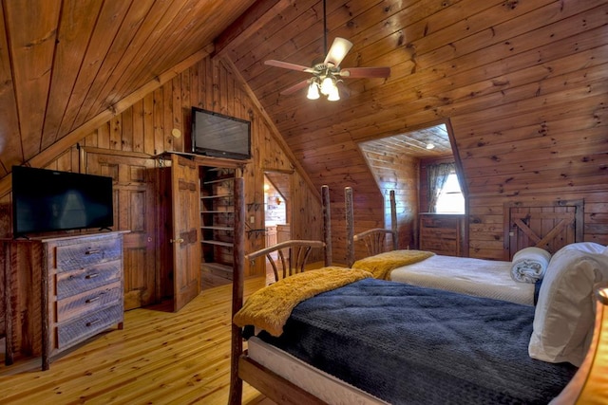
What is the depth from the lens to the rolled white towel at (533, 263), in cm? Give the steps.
Edge pixels: (511, 262), (549, 262)
Physical size across the line of sight ≈ 30.6 cm
Apparent size = 549 - 511 = 38 px
Focal length ≈ 290 px
Distance = focal length · physical size / apparent size = 290 · 30.6 / 38 = 233.5 cm
